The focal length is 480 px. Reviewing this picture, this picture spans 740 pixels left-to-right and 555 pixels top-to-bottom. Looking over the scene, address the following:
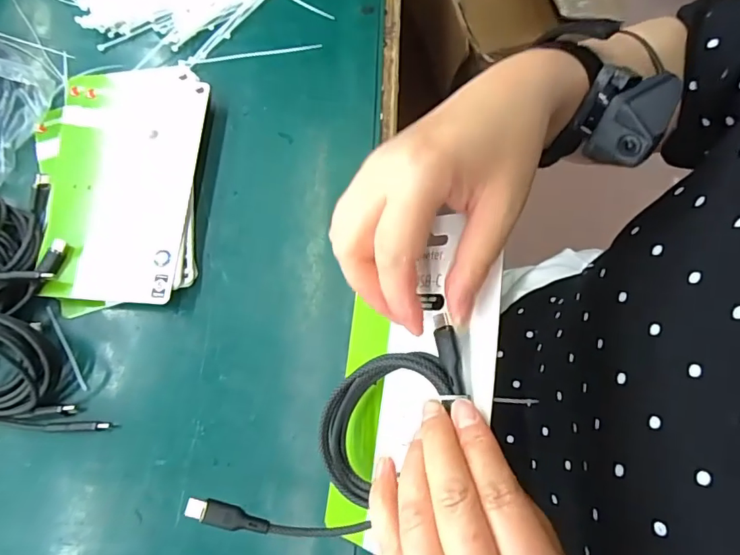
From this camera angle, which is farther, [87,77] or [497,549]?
[87,77]

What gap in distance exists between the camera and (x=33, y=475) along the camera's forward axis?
31.9 cm

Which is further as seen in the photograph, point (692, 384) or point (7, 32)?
point (7, 32)

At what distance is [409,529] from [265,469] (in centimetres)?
15.2

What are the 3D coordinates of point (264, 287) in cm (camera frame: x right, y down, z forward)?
(-7.6, 0.8, 35.0)

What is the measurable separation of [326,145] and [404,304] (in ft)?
0.672

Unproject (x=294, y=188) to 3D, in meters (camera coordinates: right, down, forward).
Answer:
(-0.058, -0.069, 0.372)

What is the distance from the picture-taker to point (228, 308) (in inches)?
13.70

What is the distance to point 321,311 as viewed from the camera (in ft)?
1.138

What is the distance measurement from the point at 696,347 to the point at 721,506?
0.212ft

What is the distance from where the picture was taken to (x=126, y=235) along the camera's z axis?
35.1cm

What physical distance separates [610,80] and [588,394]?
171mm

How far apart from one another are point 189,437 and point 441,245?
21.2 cm

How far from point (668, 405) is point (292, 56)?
365 mm

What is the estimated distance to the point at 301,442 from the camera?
0.319 meters

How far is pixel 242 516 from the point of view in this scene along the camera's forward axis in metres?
0.235

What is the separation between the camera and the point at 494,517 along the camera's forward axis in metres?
0.184

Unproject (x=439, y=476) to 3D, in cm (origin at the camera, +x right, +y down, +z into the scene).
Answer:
(2.8, 8.1, 19.7)

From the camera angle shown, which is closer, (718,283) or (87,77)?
(718,283)

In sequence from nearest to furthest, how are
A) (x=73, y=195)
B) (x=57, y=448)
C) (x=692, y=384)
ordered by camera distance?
1. (x=692, y=384)
2. (x=57, y=448)
3. (x=73, y=195)

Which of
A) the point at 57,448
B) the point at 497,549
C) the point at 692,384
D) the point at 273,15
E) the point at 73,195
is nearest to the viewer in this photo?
the point at 497,549

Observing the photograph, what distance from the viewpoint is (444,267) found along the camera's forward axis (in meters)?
0.259

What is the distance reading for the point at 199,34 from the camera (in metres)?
0.413
